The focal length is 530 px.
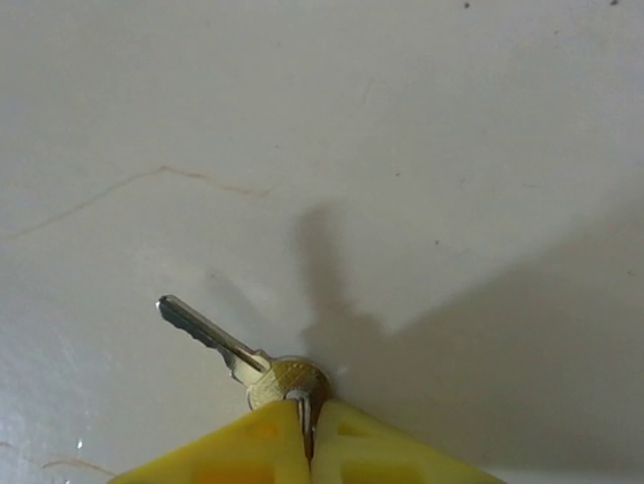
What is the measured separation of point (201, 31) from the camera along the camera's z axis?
8.4 centimetres

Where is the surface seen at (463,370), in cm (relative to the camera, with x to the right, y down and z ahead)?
(2.3, 2.1, 8.6)

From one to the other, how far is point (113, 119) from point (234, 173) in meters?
0.025

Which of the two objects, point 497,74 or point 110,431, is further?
point 110,431

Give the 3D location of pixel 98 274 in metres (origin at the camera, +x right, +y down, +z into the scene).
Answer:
(-0.043, 0.006, 0.099)

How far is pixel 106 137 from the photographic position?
9.3 cm

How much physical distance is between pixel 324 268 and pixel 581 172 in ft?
0.135

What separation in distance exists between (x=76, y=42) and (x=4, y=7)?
0.016 meters

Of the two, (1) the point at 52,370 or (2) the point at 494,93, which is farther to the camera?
(1) the point at 52,370

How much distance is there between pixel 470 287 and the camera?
8.3 centimetres

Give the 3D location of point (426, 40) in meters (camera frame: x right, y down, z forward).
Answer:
(0.015, -0.029, 0.077)

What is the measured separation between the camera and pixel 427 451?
0.074 meters

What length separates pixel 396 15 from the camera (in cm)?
7.7

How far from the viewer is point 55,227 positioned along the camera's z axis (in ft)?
0.325

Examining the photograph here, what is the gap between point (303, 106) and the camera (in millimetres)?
83

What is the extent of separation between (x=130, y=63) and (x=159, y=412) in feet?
0.215

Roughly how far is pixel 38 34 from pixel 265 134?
1.82 inches

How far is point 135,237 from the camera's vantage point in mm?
95

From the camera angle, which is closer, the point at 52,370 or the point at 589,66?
the point at 589,66

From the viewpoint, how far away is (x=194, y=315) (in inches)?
3.75
